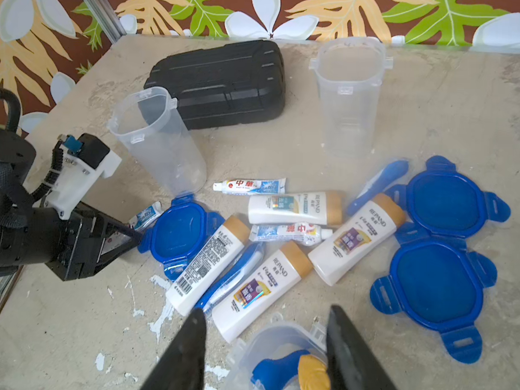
- TCP approach offset of the white bottle near [378, 218]: 208mm
- the white bottle near [378, 218] side-to-side offset from the fingertips: right by 130mm
